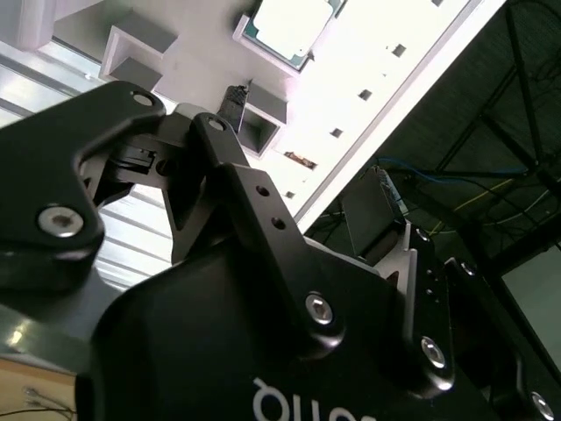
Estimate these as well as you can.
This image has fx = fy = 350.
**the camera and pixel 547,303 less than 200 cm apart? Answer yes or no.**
Yes

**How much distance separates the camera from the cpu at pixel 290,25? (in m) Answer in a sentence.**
In this image, the depth of the cpu at pixel 290,25 is roughly 0.231 m.

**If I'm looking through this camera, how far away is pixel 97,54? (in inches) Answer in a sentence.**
The z-distance from the camera to pixel 97,54 is 10.2 in.

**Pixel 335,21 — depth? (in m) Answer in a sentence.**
The camera is separated from pixel 335,21 by 0.238 m.

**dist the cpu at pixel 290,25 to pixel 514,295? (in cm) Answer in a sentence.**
distance from the cpu at pixel 290,25 to pixel 514,295 is roughly 123.3 cm

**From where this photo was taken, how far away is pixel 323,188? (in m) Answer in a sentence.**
The depth of pixel 323,188 is 0.343 m.

